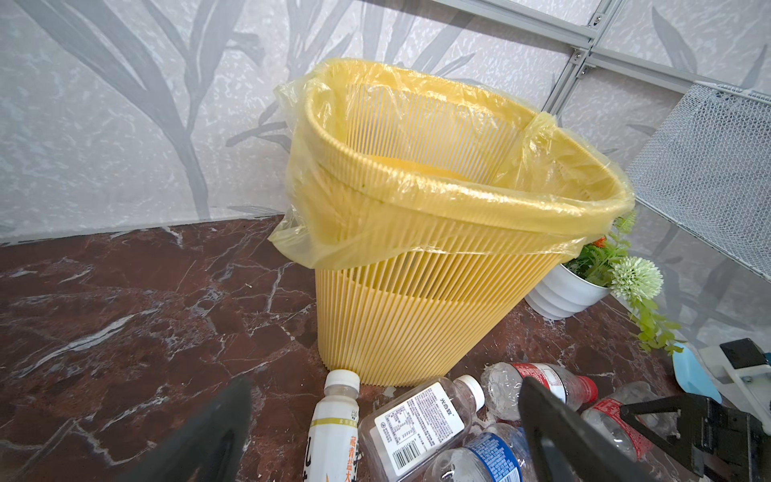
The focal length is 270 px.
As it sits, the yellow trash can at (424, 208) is 0.303 m tall.
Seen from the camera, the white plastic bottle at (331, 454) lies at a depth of 0.250 m.
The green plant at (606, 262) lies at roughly 0.423 m from the camera.
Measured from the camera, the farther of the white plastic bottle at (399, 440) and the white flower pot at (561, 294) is the white flower pot.
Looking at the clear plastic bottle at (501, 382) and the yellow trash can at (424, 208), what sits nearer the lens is the yellow trash can.
